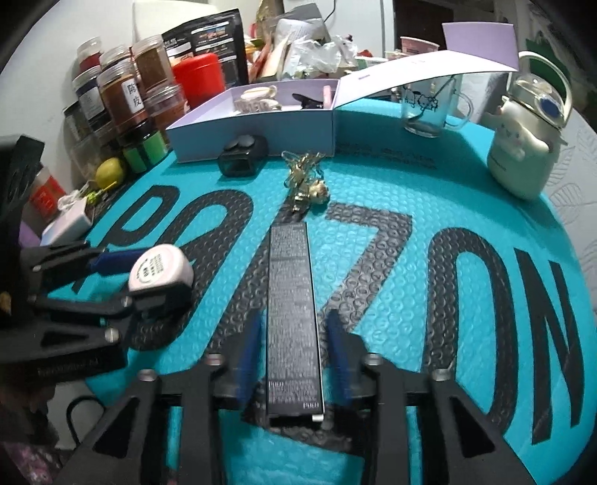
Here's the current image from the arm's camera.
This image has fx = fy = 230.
What depth would a depth sensor at the camera report for the spot at (230, 194) in cm?
~21.7 centimetres

Straight-line distance, the spot at (421, 79) to the spot at (144, 90) in cm?
~41.8 centimetres

How much more remote from the camera is the spot at (140, 197) than the spot at (421, 79) in cm?
~10.2 centimetres

How long would a straight line from the spot at (230, 194) to the spot at (140, 197) be in cm?
~14.2 centimetres

